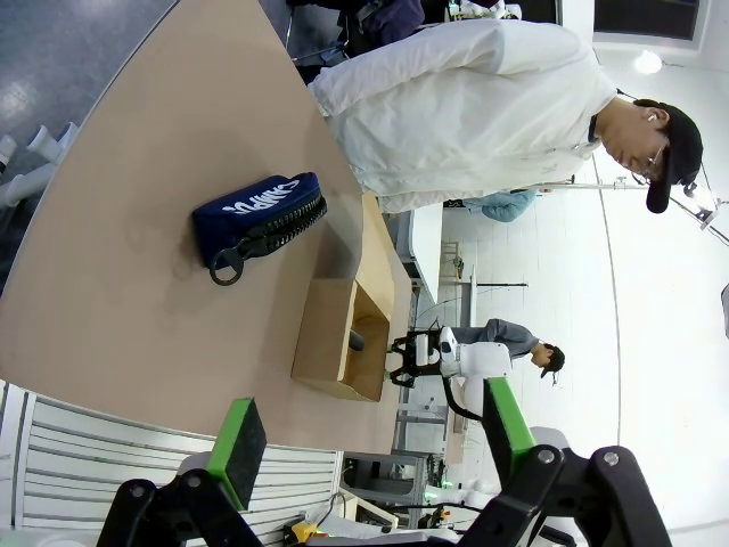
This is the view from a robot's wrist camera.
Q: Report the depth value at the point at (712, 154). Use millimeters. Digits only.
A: 3610
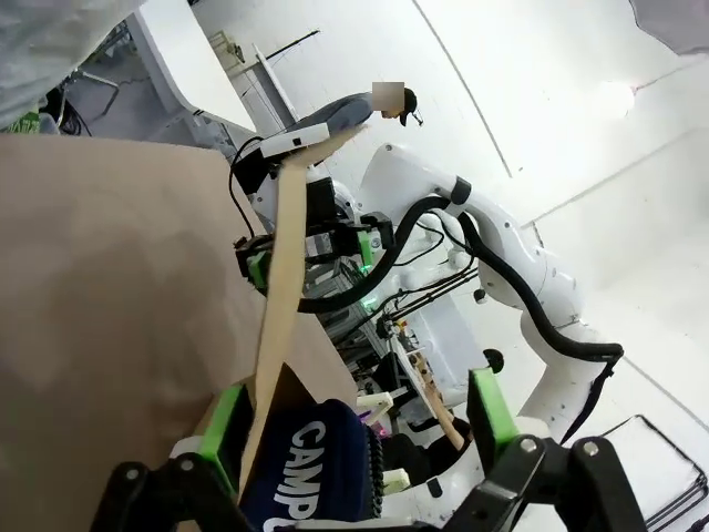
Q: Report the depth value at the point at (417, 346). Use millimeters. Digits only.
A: 2603
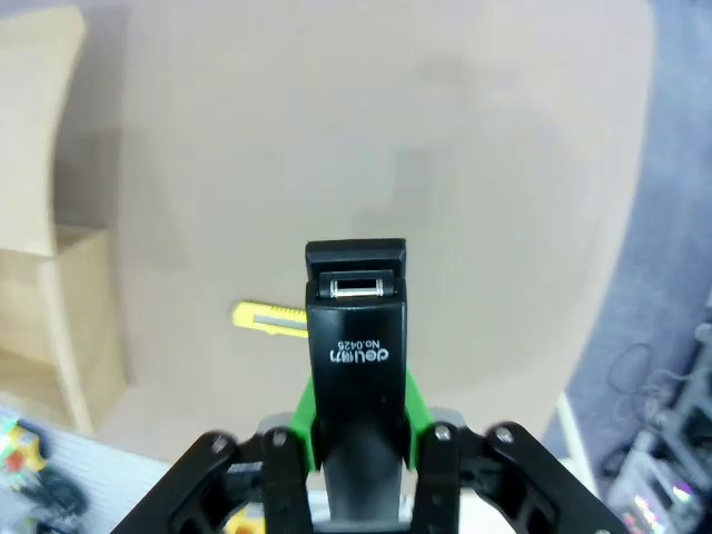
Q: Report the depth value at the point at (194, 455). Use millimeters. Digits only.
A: 95
